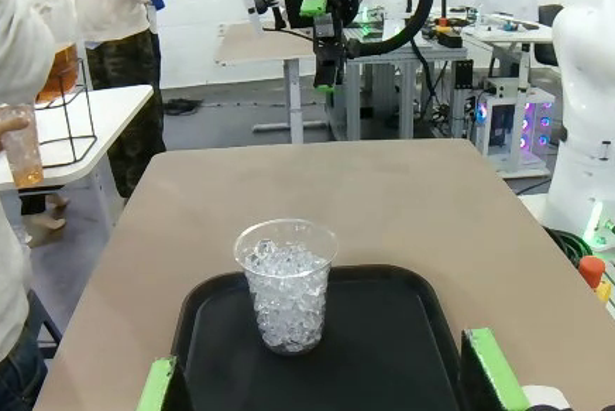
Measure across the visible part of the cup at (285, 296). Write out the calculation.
True size ~ 12.6 cm
Endpoints: (285, 219), (285, 353)
Size in the image = 353 - 219 = 134 px
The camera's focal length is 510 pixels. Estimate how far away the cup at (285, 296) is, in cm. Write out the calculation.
Distance from the camera = focal length * true size / size in the image = 510 * 12.6 / 134 = 48.0 cm
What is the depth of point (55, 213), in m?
2.303
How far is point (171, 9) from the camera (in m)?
3.834
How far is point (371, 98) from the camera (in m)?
3.152
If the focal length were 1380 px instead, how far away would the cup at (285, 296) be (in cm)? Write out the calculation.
Distance from the camera = focal length * true size / size in the image = 1380 * 12.6 / 134 = 129.8 cm
